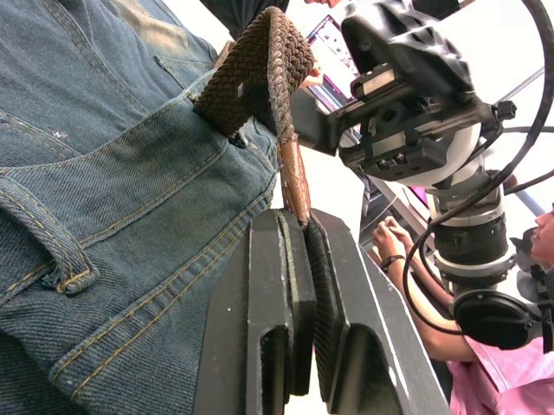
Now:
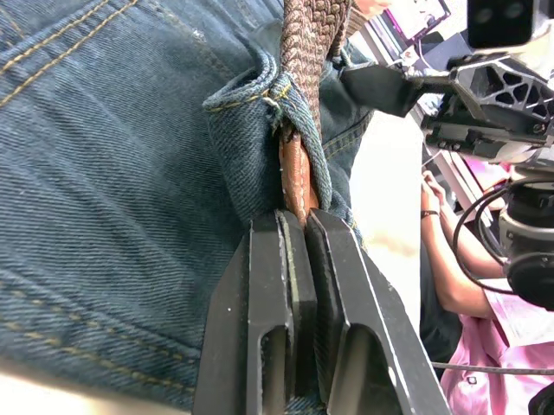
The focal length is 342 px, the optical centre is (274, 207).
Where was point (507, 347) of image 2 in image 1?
[498, 392]
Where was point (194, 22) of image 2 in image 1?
[57, 125]
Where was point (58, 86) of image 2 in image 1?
out of view
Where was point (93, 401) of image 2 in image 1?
out of view
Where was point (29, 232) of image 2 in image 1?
out of view
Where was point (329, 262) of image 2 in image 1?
on the gripper
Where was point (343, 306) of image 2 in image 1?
on the gripper
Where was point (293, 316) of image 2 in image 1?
on the gripper
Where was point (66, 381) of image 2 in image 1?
out of view
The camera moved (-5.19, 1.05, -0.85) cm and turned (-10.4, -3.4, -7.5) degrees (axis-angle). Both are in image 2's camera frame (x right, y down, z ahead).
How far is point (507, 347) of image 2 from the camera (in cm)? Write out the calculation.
In image 1: (498, 392)
Lens distortion: too large to triangulate
Estimated depth ~ 77.3 cm
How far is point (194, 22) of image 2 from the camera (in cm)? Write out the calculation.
In image 1: (57, 125)
Lens distortion: small
With the camera's turn undone = (57, 125) rotated by (10.4, 3.4, 7.5) degrees = (88, 32)
Shift in x = 88 - 194 = -106 px
Pixels from centre = 88 - 274 = -186 px
Depth = (focal length * move right - pixels from centre * move ahead) / shift = (342 * (-5.19) - (-186) * (-0.85)) / (-106) = (-1774.98 - 158.1) / (-106) = -1933.08 / (-106) = 18.2 cm
